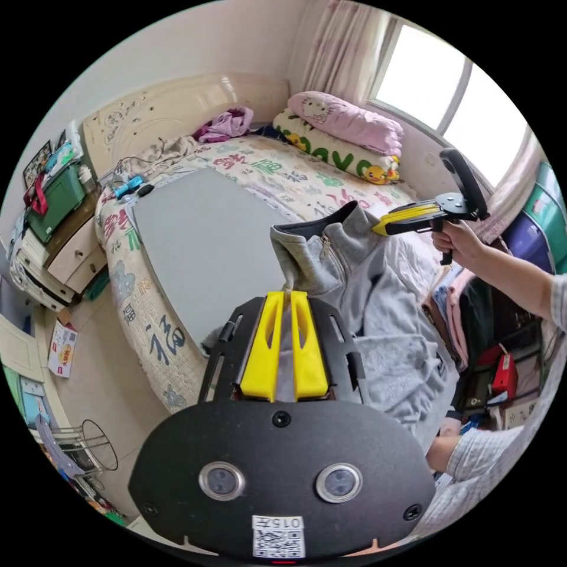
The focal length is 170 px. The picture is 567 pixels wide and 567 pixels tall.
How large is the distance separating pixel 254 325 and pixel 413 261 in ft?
1.89

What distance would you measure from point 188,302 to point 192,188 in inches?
18.61

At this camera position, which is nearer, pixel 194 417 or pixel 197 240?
pixel 194 417

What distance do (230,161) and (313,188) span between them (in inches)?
16.95

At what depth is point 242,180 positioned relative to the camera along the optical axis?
1.837 feet

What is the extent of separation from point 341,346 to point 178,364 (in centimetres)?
35.0

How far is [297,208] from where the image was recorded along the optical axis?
1.710ft

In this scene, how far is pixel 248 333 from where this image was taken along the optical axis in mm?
84

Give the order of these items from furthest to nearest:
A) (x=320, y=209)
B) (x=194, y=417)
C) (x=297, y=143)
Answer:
(x=297, y=143)
(x=320, y=209)
(x=194, y=417)

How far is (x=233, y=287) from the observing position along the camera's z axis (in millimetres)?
363

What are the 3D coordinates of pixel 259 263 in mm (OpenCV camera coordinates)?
(-65, -64, 399)

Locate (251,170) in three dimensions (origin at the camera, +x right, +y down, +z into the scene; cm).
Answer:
(-14.9, -52.1, 60.5)

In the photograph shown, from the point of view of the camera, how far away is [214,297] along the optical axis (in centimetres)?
34.7

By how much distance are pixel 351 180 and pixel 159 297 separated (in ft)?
3.15

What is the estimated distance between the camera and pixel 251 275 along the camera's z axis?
38.2 cm

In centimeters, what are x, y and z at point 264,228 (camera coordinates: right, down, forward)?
(-6.1, -17.2, 45.0)

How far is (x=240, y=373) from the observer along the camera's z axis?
0.07 m

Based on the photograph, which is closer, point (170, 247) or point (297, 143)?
point (170, 247)

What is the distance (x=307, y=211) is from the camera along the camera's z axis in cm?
52.3

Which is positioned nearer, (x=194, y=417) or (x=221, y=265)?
(x=194, y=417)

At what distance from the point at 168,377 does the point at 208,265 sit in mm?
274

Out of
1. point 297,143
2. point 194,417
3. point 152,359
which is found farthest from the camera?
point 297,143

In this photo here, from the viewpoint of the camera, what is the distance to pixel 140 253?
368 millimetres
